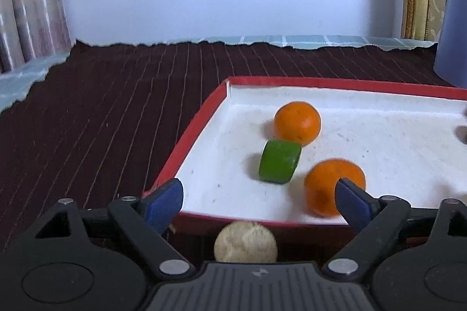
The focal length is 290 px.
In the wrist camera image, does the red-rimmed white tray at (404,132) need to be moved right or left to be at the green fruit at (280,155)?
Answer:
left
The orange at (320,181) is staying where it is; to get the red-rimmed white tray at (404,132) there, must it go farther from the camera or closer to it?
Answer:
closer
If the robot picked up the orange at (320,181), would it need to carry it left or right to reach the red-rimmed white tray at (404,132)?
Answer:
right
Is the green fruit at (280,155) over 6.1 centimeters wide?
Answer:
no
